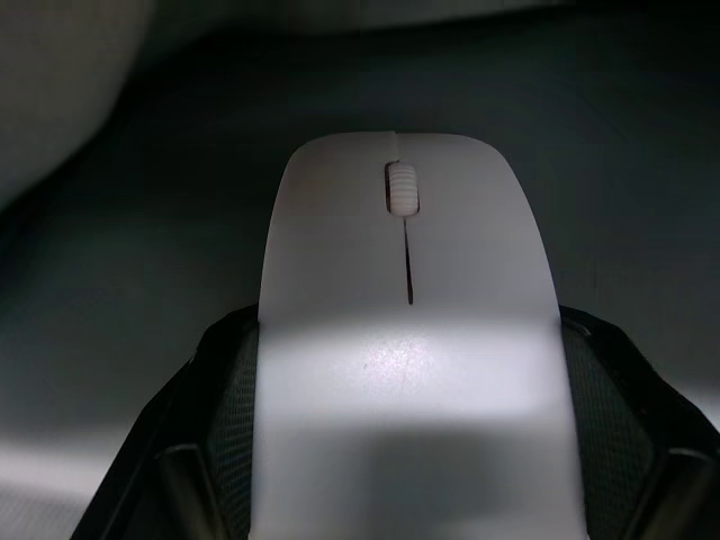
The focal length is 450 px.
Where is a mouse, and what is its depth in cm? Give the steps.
Pixel: (413, 405)
Edge pixels: (260, 335), (560, 335)
Size in the image = 560 − 260 = 300 px
Physical size ≈ 5.4 cm
Depth = focal length × physical size ÷ size in the image = 450 × 5.4 ÷ 300 = 8.1 cm
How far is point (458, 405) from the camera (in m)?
0.075
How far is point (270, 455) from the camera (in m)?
0.073
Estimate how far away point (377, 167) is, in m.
0.098
